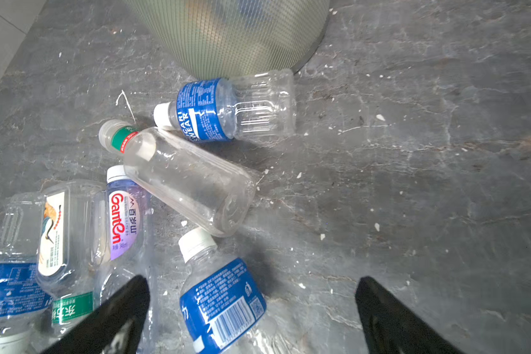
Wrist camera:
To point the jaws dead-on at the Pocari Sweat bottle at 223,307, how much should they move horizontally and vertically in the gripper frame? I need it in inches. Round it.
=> 1 inch to the left / 3 inches down
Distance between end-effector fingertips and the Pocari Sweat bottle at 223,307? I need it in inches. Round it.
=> 3 inches
